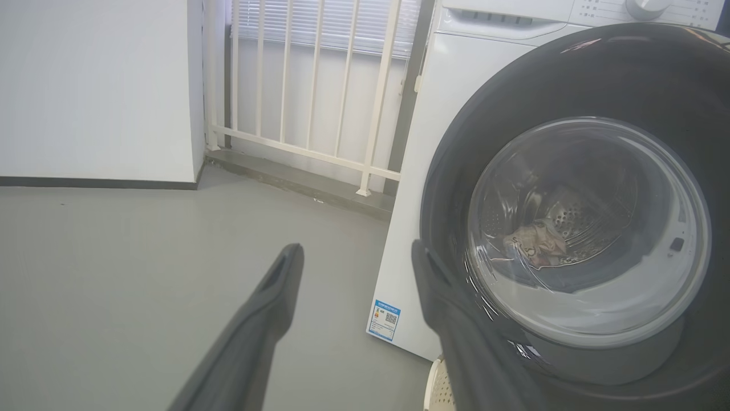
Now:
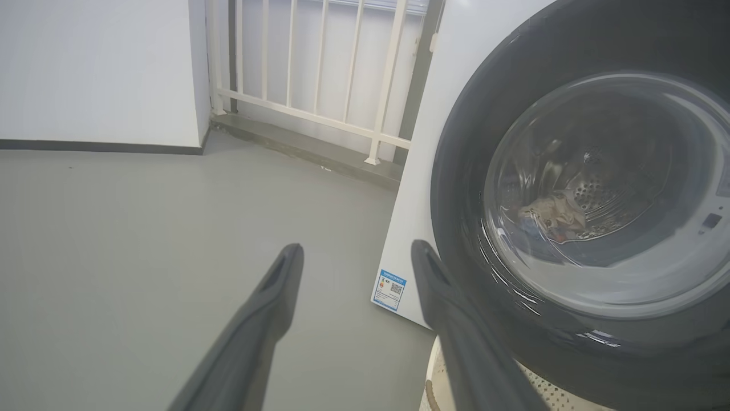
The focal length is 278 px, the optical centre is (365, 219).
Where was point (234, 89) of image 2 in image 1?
[228, 126]
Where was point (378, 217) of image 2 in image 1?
[370, 247]
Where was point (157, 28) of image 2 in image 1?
[157, 71]
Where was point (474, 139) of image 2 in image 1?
[458, 176]
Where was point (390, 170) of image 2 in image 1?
[382, 201]
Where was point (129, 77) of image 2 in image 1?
[127, 117]
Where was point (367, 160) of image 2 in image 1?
[358, 191]
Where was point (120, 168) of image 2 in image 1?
[113, 203]
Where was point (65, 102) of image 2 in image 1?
[62, 140]
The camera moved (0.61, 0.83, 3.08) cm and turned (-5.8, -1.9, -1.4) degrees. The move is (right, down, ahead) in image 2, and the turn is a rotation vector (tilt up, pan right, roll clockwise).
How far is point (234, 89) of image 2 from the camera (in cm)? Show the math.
In image 1: (228, 126)
Lens distortion: small
Corrected for the turn = (228, 126) rotated by (5.8, 1.9, 1.4) degrees = (237, 92)
Shift in x = 237 − 234 = 3 px, too small to triangulate
Estimated depth ≈ 168.7 cm
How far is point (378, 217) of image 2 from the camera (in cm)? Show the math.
In image 1: (370, 247)
Lens distortion: small
Corrected for the turn = (370, 247) rotated by (5.8, 1.9, 1.4) degrees = (379, 219)
Shift in y = 219 − 217 = 2 px, too small to triangulate
Estimated depth ≈ 119.5 cm
